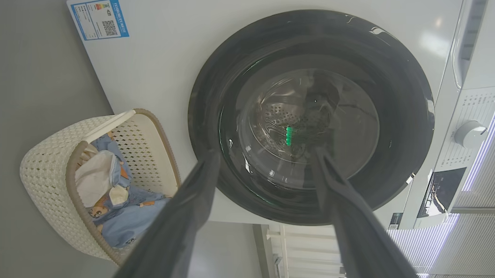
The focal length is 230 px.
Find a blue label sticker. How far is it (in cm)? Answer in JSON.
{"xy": [97, 14], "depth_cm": 43.2}
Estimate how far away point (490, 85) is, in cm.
41.9
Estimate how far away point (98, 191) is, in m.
0.43
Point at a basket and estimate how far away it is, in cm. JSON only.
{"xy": [48, 168], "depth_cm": 34.0}
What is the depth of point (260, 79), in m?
0.47
